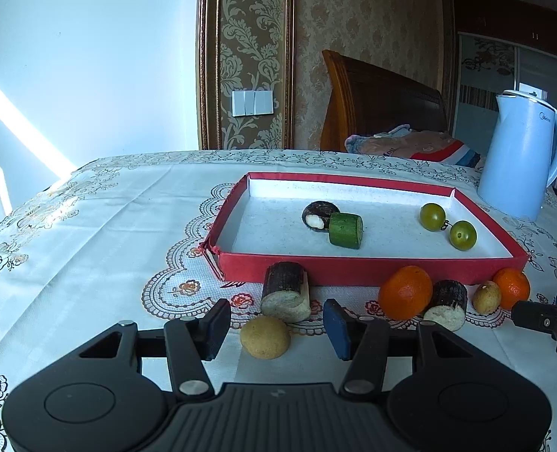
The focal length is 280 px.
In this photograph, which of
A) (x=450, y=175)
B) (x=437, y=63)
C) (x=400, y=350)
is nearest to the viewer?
(x=400, y=350)

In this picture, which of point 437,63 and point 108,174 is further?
point 437,63

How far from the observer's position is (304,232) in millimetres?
305

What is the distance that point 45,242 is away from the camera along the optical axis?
270 mm

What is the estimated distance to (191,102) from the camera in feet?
2.595

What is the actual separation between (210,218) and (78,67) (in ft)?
2.271

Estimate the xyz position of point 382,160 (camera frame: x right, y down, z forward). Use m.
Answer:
(0.244, -0.158, 0.624)

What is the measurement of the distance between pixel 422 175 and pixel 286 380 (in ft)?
1.728

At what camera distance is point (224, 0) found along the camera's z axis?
2.246ft

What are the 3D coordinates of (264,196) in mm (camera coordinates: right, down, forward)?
(-19, -40, 383)

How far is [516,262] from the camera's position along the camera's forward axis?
208mm

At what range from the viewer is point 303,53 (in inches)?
41.18

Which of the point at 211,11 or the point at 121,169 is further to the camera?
the point at 211,11

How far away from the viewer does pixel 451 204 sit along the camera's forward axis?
373 millimetres

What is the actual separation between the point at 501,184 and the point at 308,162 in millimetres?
388

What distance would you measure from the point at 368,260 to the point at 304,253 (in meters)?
0.079

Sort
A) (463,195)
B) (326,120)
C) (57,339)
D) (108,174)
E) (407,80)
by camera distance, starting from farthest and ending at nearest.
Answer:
1. (407,80)
2. (326,120)
3. (108,174)
4. (463,195)
5. (57,339)

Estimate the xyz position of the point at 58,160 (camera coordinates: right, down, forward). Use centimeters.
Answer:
(-64.1, -20.1, 62.0)

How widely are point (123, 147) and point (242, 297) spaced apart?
75.4 centimetres

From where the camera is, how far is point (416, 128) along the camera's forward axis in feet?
5.745

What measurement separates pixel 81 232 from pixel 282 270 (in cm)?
26.8

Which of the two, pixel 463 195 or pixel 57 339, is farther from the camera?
pixel 463 195

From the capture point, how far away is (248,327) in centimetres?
16.6
